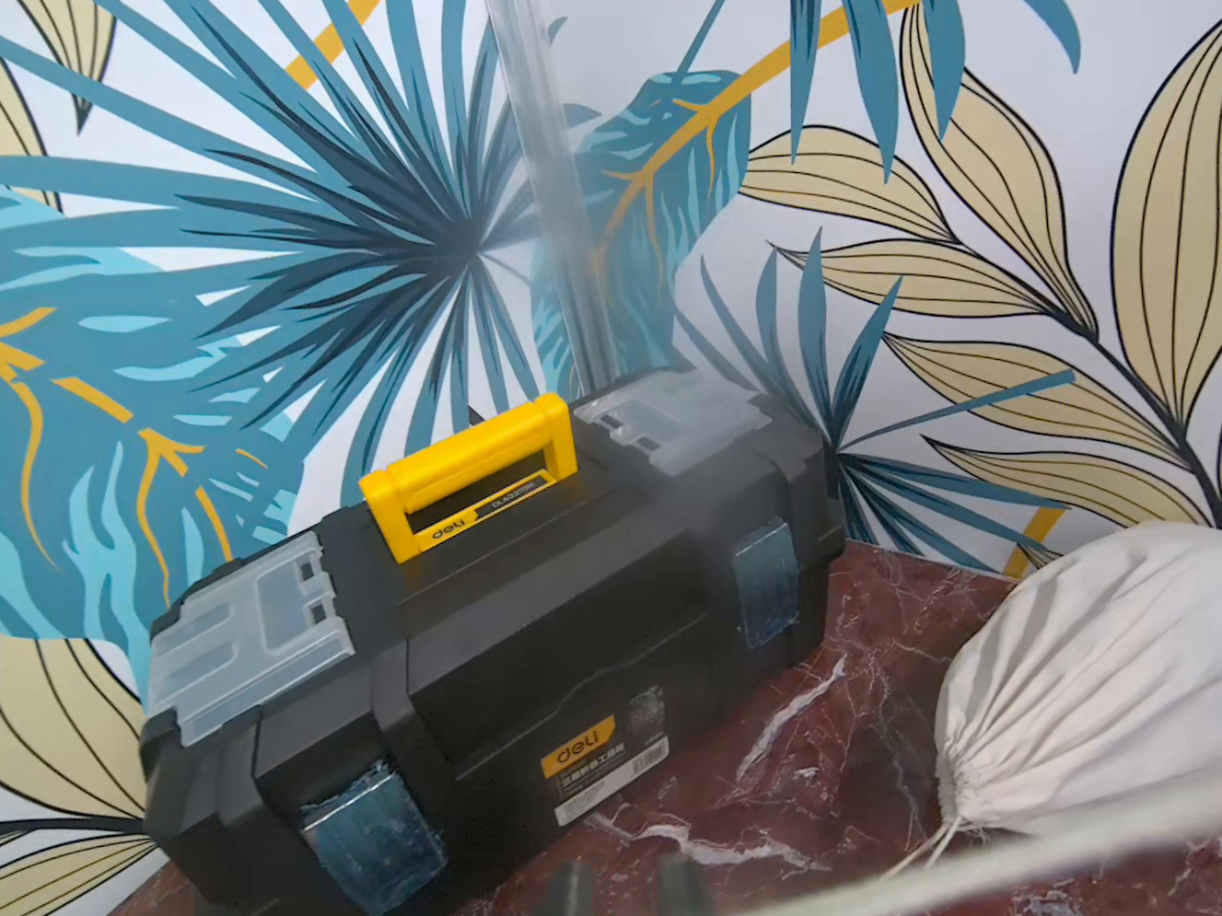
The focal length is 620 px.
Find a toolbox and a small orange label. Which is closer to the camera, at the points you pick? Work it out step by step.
Toolbox: at (459, 662), depth ≈ 30.5 cm
Small orange label: at (594, 738), depth ≈ 37.7 cm
Comparison: 30.5 < 37.7
Closer to the camera: toolbox
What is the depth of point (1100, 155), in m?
0.38
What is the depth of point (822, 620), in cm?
46.4
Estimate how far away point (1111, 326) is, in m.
0.42
